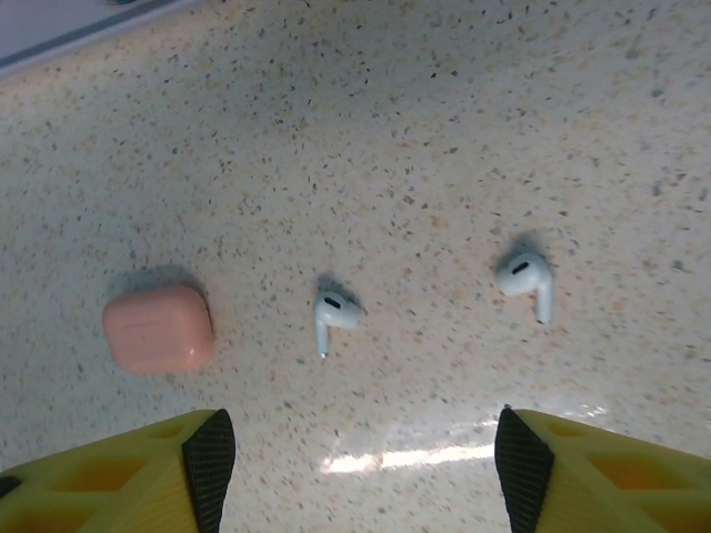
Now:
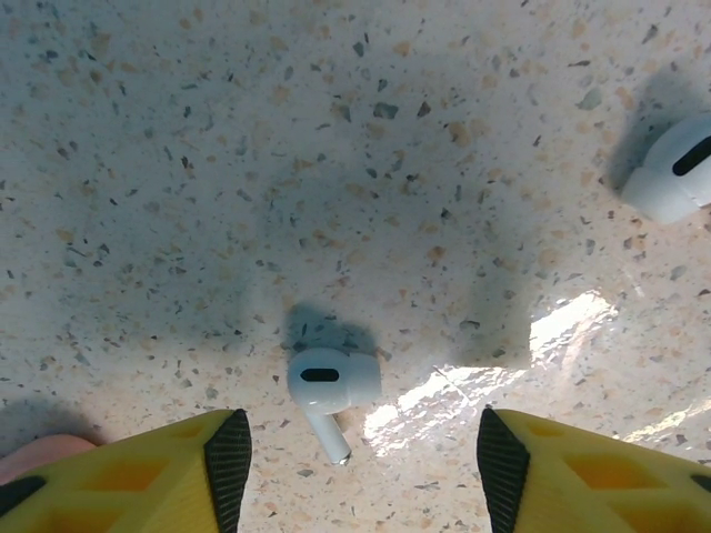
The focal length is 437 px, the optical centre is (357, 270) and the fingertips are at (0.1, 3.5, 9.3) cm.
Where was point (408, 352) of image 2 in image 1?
[379, 314]
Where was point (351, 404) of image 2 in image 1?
[340, 325]
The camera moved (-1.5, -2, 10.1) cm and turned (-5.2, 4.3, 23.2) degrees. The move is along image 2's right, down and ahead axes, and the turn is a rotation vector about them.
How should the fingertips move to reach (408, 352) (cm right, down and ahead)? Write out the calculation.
Same point in image 1: (379, 314)
Lens distortion: small
Corrected for the turn = (379, 314) rotated by (5.2, -4.3, -23.2) degrees = (355, 270)
Disparity in y = 270 - 352 = -82 px
Pixels from centre = 270 - 270 = 0 px
Depth = (focal length · move down - pixels from centre · move ahead) / disparity = (437 · (-2) - 0 · 10.1) / (-82) = (-874 - 0) / (-82) = -874 / (-82) = 10.7 cm
Right of the camera = (x - centre x) · depth / focal length = (408 - 357) · 10.7 / 437 = 1.2 cm
Down from the camera = (y - centre y) · depth / focal length = (352 - 270) · 10.7 / 437 = 2.0 cm
From the fingertips = (right, down, depth) - fingertips = (1.2, 2.0, 10.7) - (0.1, 3.5, 9.3) = (1.1, -1.5, 1.4) cm
Between the fingers? no
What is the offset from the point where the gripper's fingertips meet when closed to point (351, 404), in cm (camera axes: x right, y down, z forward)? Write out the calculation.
Same point in image 1: (340, 325)
Lens distortion: small
Corrected for the turn = (340, 325) rotated by (5.2, -4.3, -23.2) degrees = (323, 295)
Disparity in y = 295 - 404 = -109 px
Pixels from centre = 295 - 270 = 25 px
Depth = (focal length · move down - pixels from centre · move ahead) / disparity = (437 · (-2) - 25 · 10.1) / (-109) = (-874 - 252.5) / (-109) = -1126.5 / (-109) = 10.3 cm
Right of the camera = (x - centre x) · depth / focal length = (351 - 357) · 10.3 / 437 = -0.1 cm
Down from the camera = (y - centre y) · depth / focal length = (404 - 270) · 10.3 / 437 = 3.2 cm
From the fingertips = (right, down, depth) - fingertips = (-0.1, 3.2, 10.3) - (0.1, 3.5, 9.3) = (-0.2, -0.3, 1.0) cm
Between the fingers? maybe
